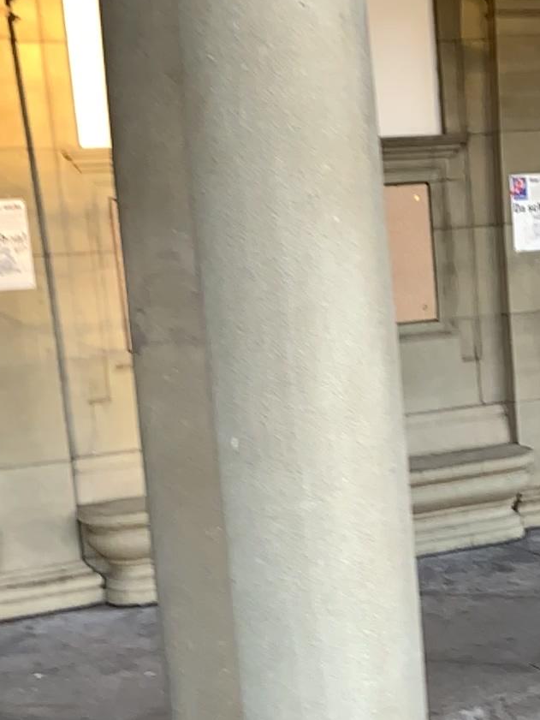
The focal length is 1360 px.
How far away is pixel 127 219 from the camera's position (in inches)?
136

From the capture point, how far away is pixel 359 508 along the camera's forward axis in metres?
2.80

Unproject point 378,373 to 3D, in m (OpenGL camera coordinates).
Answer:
(0.22, -0.03, -2.82)

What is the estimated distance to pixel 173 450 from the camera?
3.40m

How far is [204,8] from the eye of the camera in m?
2.72

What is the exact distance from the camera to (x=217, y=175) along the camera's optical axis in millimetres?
2752

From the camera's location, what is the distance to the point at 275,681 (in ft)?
9.21

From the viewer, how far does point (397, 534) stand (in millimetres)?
2885

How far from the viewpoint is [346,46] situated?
2750mm

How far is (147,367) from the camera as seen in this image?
3.48 metres
